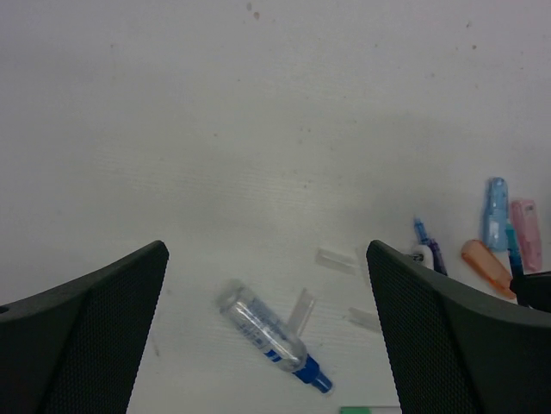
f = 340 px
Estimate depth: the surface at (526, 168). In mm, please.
Approximately 402 mm.
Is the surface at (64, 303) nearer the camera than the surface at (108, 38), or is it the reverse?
The surface at (64, 303).
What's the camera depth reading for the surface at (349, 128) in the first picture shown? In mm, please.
Approximately 355 mm.
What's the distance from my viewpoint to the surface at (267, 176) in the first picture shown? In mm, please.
Approximately 333 mm.
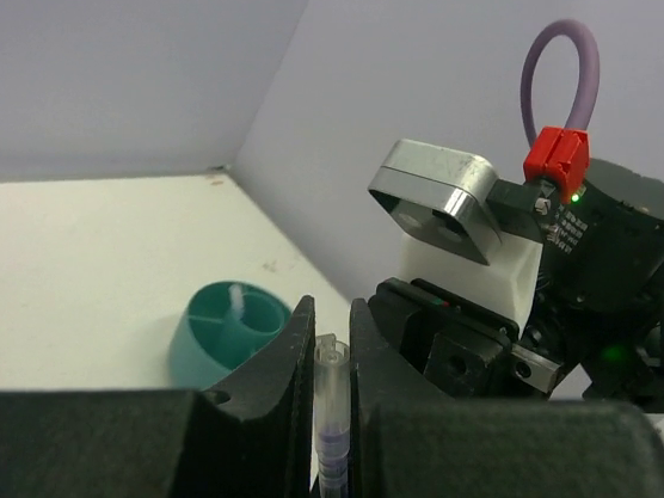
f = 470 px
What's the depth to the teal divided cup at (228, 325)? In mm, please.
Approximately 517 mm.
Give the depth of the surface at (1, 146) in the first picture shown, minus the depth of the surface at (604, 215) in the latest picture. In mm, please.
95 mm.
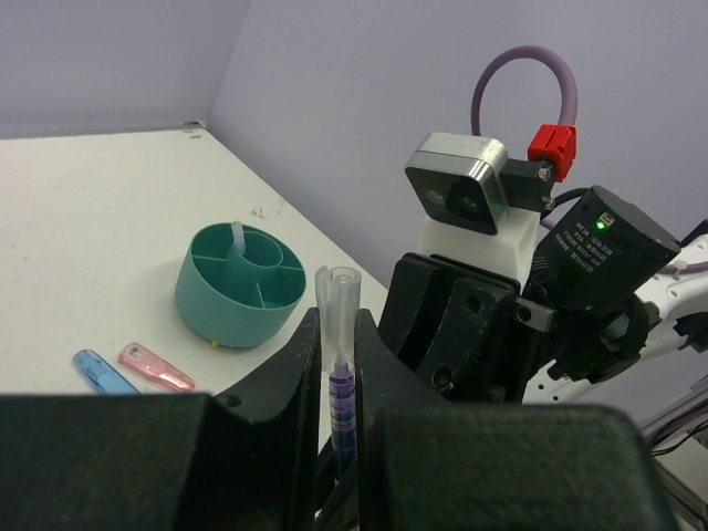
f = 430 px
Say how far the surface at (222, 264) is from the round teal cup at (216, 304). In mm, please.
Approximately 55 mm.
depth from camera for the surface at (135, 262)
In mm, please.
Approximately 562 mm.
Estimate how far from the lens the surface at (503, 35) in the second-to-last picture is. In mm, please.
Approximately 675 mm.
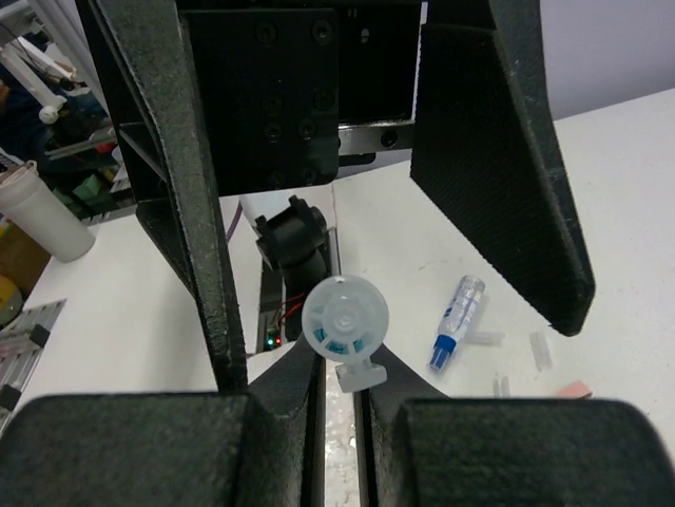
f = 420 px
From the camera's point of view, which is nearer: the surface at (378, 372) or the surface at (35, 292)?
The surface at (378, 372).
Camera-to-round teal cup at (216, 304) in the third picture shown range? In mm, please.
Approximately 477 mm.
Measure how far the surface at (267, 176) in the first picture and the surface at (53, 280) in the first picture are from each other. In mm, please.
Approximately 211 mm.
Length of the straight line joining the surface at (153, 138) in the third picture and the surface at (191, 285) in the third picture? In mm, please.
Approximately 441 mm.
